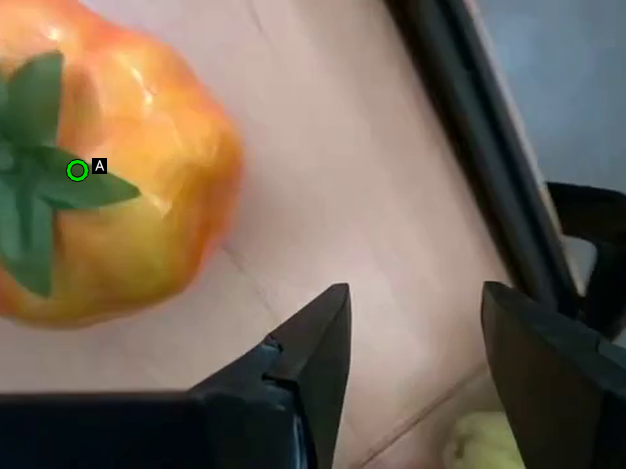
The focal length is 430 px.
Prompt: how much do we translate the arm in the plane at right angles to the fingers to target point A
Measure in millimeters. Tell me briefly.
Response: Jog 65 mm to the left and 39 mm up.

